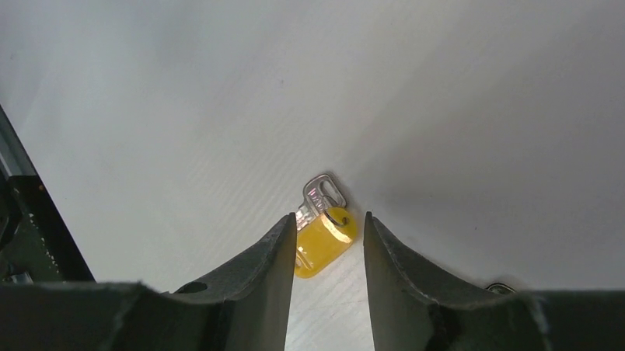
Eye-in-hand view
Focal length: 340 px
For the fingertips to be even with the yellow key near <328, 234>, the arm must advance 6 mm.
